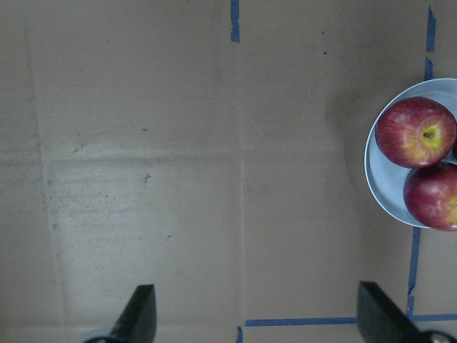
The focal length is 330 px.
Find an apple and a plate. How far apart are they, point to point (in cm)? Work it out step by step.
Apple: at (416, 130), depth ~ 34.3 cm
Plate: at (386, 176), depth ~ 41.2 cm
Difference across the image ~ 5.0 cm
Depth difference = 41.2 - 34.3 = 6.9 cm
Straight-line distance = sqrt(difference across the image**2 + depth difference**2) = sqrt(5.0**2 + 6.9**2) = 8.5 cm
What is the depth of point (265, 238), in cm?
43.4
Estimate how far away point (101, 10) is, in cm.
38.4
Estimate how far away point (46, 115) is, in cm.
40.3
